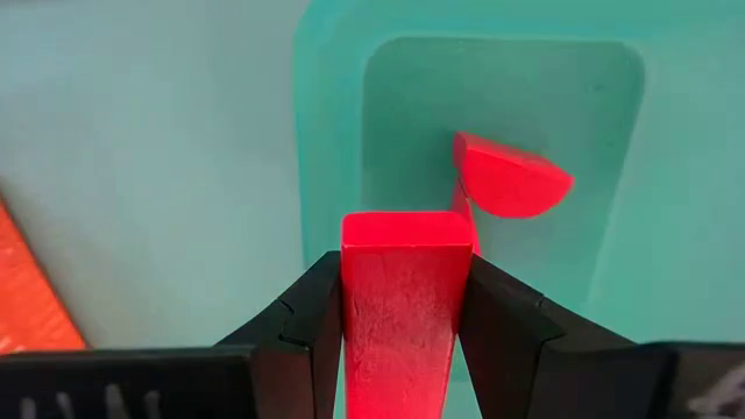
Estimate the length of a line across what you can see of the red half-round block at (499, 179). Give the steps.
Physical size ≈ 3.9 cm
Opposite edges: (457, 166), (562, 199)
Size in the image = √((562 - 457)² + (199 - 166)²) = 110 px
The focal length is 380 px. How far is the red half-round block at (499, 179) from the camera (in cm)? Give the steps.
Depth = focal length × physical size / size in the image = 380 × 3.9 / 110 = 13.5 cm
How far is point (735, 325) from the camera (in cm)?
17.0
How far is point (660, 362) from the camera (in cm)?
4.0
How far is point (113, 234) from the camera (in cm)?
19.2
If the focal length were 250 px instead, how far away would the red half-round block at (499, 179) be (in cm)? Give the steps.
Depth = focal length × physical size / size in the image = 250 × 3.9 / 110 = 8.9 cm
